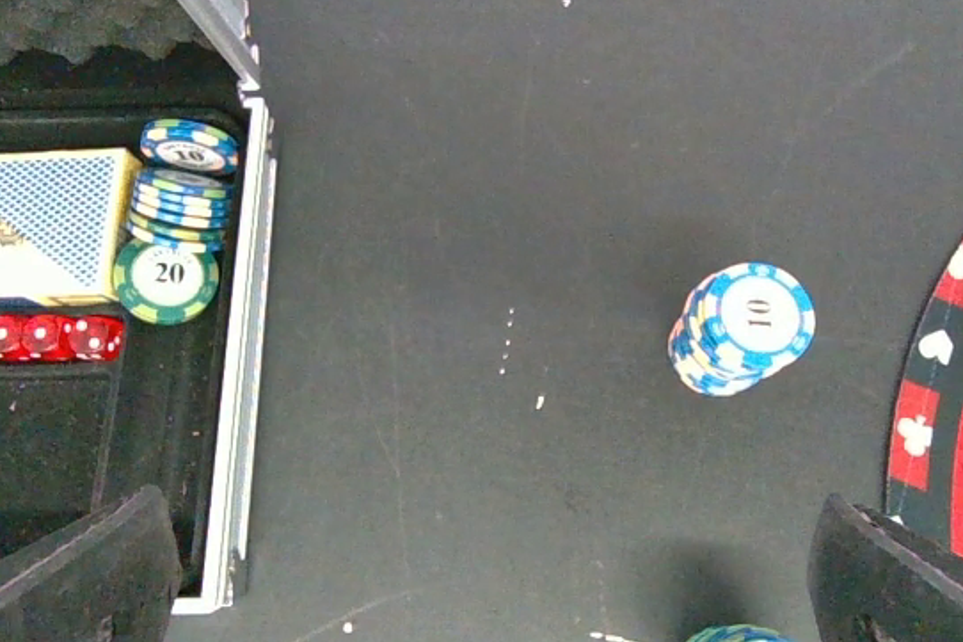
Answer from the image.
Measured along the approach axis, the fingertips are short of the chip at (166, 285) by 0.184 m.
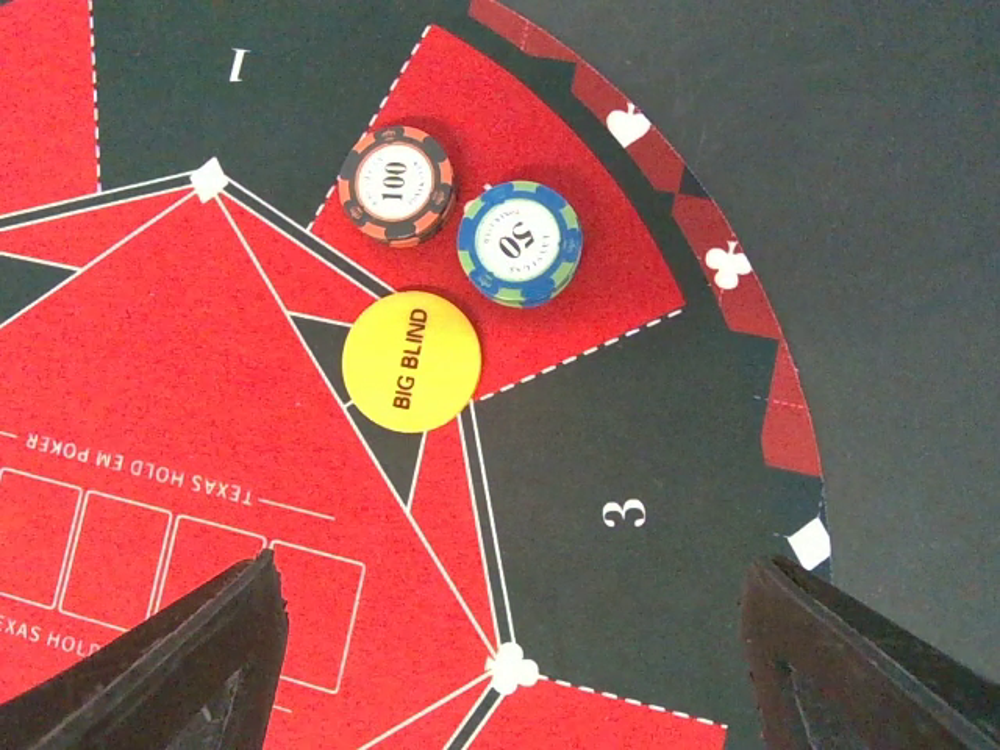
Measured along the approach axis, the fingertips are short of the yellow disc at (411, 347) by 0.120 m.
